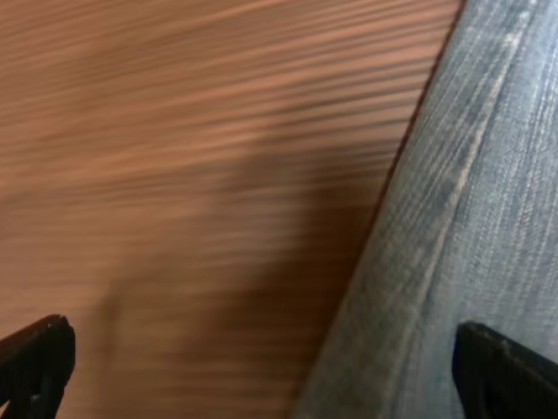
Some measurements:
Relative to where the hand is now, is the denim left or right?
Right
For pointing straight at the denim, is the needed shift up or down in the camera frame?
Up
